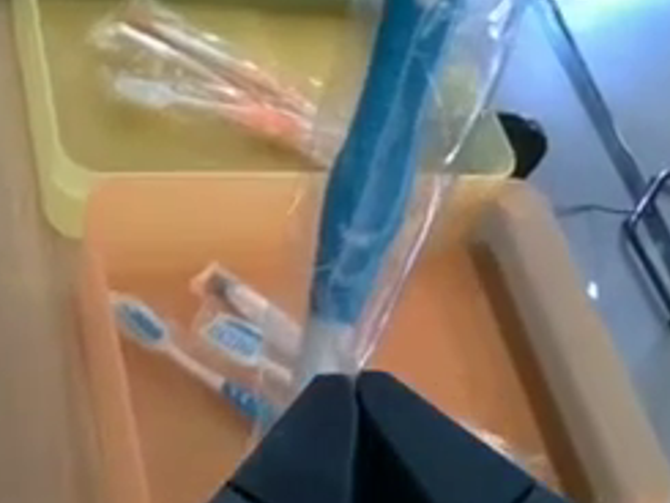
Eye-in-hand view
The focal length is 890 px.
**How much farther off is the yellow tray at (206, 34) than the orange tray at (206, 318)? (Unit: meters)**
0.116 m.

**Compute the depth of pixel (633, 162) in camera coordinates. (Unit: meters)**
2.152 m.

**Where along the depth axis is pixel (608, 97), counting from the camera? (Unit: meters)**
2.270 m.

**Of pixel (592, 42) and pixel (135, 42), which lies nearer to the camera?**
Pixel (135, 42).

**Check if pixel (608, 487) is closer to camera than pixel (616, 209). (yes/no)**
Yes.

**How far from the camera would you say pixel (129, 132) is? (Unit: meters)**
0.465 m.

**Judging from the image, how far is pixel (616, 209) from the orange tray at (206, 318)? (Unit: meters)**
1.759 m.

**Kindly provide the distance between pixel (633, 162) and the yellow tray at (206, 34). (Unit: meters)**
1.805 m.

